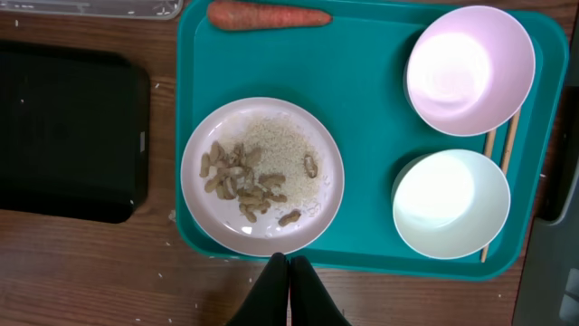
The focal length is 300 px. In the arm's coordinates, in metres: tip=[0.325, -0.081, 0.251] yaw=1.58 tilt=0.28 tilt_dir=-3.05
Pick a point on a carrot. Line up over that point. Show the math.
Carrot: at (233, 14)
Going straight down, the gripper lands at: (295, 156)
Offset right in the picture ≈ -0.064 m
Offset up in the picture ≈ 0.145 m
Picture right, in the arm's axes = (cos(yaw), sin(yaw)) = (cos(1.58), sin(1.58)) = (-0.009, 1.000)
Picture up, in the arm's axes = (-sin(yaw), cos(yaw)) = (-1.000, -0.009)
Move = offset right × picture right + offset up × picture up = -0.064 × (-0.009, 1.000) + 0.145 × (-1.000, -0.009) = (-0.144, -0.065) m
New position = tip + move = (0.325, -0.081) + (-0.144, -0.065) = (0.181, -0.146) m
Distance to move = √((-0.144)² + (-0.065)²) = 0.158 m
Lined up before moving (within 0.02 m)? 0.158 ≥ 0.02, so no
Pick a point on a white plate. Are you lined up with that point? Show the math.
White plate: at (260, 239)
Going straight down, the gripper lands at: (295, 156)
Offset right in the picture ≈ -0.042 m
Offset up in the picture ≈ -0.106 m
Picture right, in the arm's axes = (cos(yaw), sin(yaw)) = (cos(1.58), sin(1.58)) = (-0.009, 1.000)
Picture up, in the arm's axes = (-sin(yaw), cos(yaw)) = (-1.000, -0.009)
Move = offset right × picture right + offset up × picture up = -0.042 × (-0.009, 1.000) + (-0.106) × (-1.000, -0.009) = (0.106, -0.041) m
New position = tip + move = (0.325, -0.081) + (0.106, -0.041) = (0.431, -0.122) m
Distance to move = √(0.106² + (-0.041)²) = 0.114 m
Lined up (within 0.02 m)? 0.114 ≥ 0.02, so no
